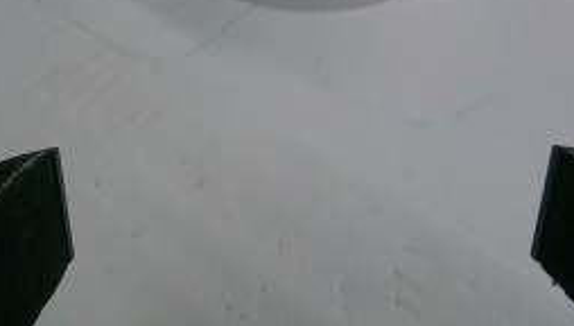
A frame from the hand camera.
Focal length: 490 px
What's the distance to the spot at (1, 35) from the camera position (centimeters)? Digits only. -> 26.0
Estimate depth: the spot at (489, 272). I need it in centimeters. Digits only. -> 18.2
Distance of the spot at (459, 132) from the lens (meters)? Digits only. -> 0.218
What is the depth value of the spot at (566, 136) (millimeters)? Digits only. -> 216
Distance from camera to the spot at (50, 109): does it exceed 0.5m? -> no
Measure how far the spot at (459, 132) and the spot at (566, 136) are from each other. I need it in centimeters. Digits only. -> 4.3
